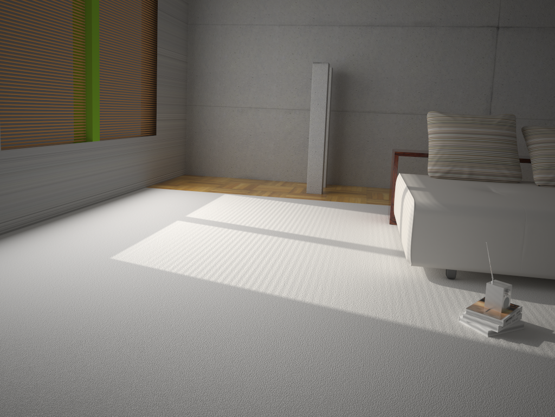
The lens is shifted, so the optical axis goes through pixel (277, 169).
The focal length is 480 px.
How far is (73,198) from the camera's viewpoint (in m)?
4.70

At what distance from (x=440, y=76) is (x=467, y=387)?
5.51 meters

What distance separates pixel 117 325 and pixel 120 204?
9.66ft

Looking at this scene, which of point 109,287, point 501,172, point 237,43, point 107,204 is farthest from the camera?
point 237,43

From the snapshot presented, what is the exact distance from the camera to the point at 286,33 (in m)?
7.04

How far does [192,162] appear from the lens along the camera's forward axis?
7.54 meters

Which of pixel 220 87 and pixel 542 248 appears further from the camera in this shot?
pixel 220 87

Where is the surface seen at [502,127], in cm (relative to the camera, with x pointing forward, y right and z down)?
(432, 203, -39)

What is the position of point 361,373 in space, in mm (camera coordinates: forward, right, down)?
(1976, 348, 837)

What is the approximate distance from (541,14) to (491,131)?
316cm

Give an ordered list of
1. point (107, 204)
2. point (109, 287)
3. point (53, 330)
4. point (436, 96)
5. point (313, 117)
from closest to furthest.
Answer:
1. point (53, 330)
2. point (109, 287)
3. point (107, 204)
4. point (313, 117)
5. point (436, 96)

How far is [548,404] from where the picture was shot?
5.95 feet

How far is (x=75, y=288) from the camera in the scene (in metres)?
2.76

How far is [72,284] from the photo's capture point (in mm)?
2815

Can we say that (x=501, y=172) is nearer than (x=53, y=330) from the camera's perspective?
No

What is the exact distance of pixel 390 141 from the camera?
22.8 ft

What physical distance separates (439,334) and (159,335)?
1.36 m

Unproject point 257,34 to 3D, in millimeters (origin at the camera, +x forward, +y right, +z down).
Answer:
(7125, -302, -2013)

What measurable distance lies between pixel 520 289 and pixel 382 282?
87 cm

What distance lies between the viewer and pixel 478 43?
6.58m

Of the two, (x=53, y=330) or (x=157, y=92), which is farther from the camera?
(x=157, y=92)

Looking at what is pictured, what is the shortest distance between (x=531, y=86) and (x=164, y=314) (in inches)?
237

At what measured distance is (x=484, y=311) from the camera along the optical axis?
2.42 m
